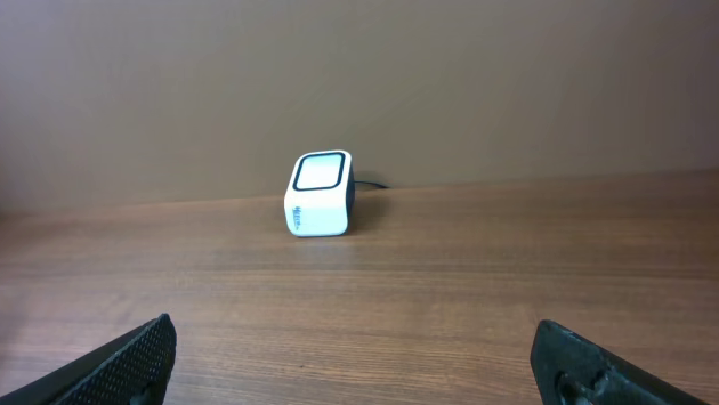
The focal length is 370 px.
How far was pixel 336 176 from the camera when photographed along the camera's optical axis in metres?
0.541

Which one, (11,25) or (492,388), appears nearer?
(492,388)

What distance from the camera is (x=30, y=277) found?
0.545 meters

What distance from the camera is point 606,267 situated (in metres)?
0.387

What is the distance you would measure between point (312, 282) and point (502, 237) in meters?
0.242

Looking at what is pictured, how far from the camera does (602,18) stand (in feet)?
1.591

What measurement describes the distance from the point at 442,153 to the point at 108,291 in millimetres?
523

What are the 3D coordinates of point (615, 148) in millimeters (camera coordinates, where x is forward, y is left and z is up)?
(558, -385, 81)

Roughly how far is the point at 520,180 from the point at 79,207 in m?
0.905

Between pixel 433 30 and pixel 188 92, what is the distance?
0.418 m

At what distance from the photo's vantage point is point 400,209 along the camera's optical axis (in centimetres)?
57.6

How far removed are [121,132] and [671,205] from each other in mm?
891

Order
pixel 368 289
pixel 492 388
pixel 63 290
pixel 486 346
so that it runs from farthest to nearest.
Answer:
pixel 63 290
pixel 368 289
pixel 486 346
pixel 492 388

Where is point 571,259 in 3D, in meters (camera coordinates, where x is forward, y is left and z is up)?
(0.409, -0.233, -0.063)

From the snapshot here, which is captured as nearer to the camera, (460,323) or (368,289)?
(460,323)

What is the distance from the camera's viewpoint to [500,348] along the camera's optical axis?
0.315 meters

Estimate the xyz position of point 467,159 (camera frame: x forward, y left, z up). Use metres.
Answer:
(0.605, -0.175, 0.071)

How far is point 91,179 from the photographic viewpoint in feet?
2.493

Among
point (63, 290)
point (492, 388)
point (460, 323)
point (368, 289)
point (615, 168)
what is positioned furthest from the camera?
point (615, 168)

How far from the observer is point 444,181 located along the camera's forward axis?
0.630 m

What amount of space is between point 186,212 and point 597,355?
2.349ft

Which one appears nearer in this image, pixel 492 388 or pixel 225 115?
pixel 492 388

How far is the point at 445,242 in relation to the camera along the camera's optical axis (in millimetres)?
475
